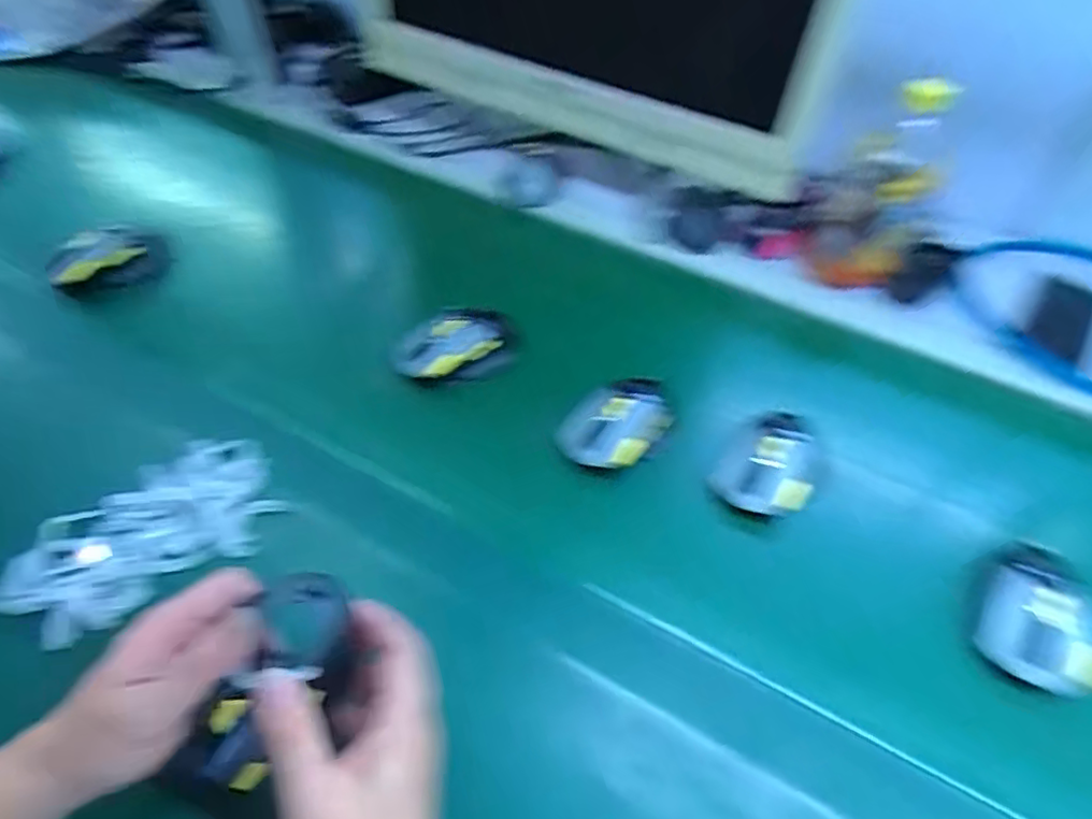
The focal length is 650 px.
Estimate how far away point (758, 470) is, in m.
0.504
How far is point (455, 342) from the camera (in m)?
0.572
